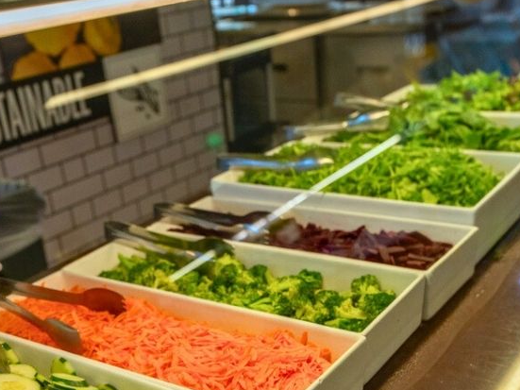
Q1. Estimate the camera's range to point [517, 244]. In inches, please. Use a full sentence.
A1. Point [517, 244] is at a depth of 67.1 inches.

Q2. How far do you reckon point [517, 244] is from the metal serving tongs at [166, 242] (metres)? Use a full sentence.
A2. The segment joining point [517, 244] and the metal serving tongs at [166, 242] has a length of 0.527 metres.

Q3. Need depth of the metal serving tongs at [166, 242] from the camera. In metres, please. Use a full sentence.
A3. The metal serving tongs at [166, 242] sits 1.602 metres from the camera.

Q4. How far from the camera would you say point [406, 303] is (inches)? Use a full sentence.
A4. Point [406, 303] has a depth from the camera of 55.0 inches.

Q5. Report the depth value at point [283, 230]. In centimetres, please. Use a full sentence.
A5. In this image, the depth of point [283, 230] is roughly 164.7 centimetres.

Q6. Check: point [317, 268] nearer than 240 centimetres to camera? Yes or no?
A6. Yes.

